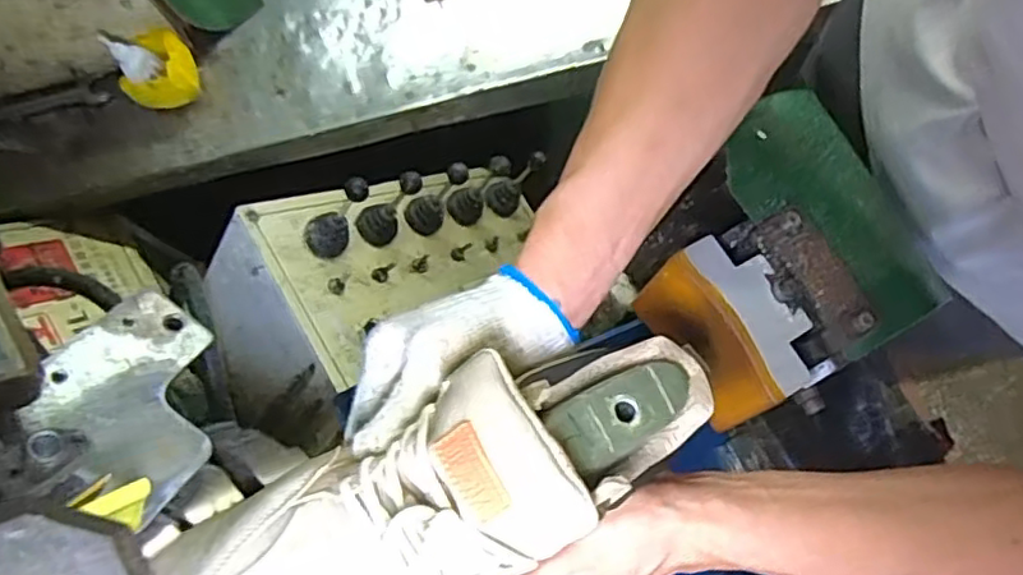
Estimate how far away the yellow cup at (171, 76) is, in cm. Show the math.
Edge pixels: (118, 82), (201, 82)
Actual size: about 8.7 cm
Apparent size = 201 - 118 = 83 px
Focal length: about 750 px
Distance from the camera = focal length * actual size / apparent size = 750 * 8.7 / 83 = 78.6 cm
